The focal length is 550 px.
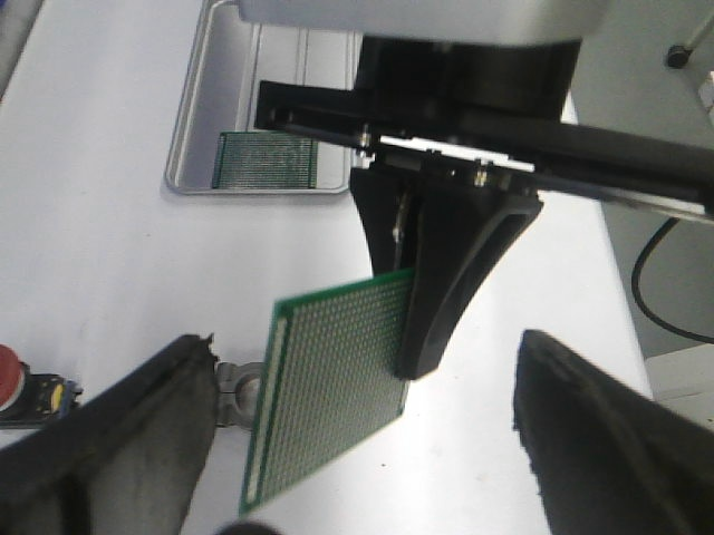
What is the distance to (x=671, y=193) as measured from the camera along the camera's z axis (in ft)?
0.49

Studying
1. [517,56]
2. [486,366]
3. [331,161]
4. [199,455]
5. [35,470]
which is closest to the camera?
[35,470]

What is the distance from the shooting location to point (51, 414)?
295 millimetres

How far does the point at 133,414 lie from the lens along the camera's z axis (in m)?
0.08

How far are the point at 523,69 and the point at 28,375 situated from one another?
280 millimetres

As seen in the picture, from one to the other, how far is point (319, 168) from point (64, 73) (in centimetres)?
22.3

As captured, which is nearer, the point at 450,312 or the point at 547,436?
the point at 547,436

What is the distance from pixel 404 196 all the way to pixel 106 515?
130mm

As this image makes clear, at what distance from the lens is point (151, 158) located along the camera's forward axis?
1.337 feet

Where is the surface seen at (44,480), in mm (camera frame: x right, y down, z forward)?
(-35, 27, 62)

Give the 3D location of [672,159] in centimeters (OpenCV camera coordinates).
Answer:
(8.3, -2.3, 14.7)

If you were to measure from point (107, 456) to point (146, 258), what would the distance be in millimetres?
319

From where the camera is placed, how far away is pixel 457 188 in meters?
0.17

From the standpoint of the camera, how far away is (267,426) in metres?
0.14

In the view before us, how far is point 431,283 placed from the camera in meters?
0.17

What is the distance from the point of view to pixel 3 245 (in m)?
0.37

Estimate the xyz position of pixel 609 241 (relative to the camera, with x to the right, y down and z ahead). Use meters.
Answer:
(0.177, -0.003, 0.389)

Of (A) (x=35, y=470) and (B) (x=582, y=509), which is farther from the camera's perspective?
(B) (x=582, y=509)

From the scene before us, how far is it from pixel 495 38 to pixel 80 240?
1.138 feet

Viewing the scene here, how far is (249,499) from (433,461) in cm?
19.3

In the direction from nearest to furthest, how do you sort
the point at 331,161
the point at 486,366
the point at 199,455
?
the point at 199,455 → the point at 486,366 → the point at 331,161

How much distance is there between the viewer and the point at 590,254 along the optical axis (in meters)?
0.38
